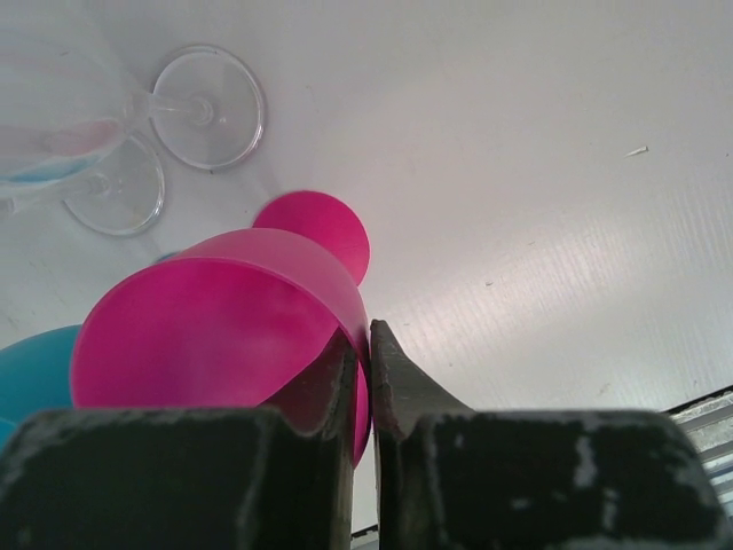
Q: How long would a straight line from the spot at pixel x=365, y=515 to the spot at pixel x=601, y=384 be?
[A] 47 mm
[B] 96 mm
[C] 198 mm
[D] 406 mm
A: C
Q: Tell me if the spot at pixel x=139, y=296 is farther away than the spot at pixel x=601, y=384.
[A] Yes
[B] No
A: B
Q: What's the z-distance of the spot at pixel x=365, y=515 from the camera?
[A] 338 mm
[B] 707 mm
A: A
